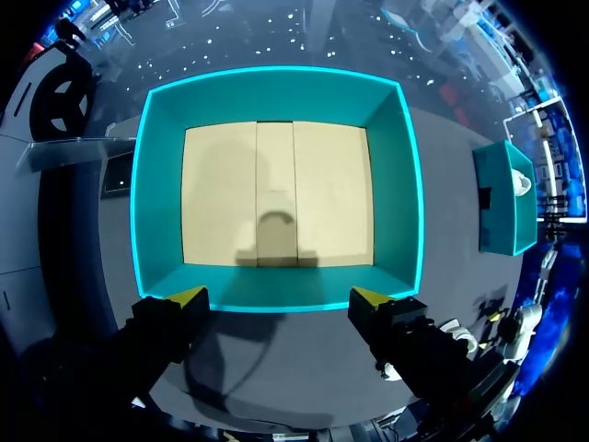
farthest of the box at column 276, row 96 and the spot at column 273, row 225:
the spot at column 273, row 225
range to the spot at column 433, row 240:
349 millimeters
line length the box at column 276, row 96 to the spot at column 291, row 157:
111 millimeters
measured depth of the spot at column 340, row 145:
330 millimeters
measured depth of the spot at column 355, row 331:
345 millimeters
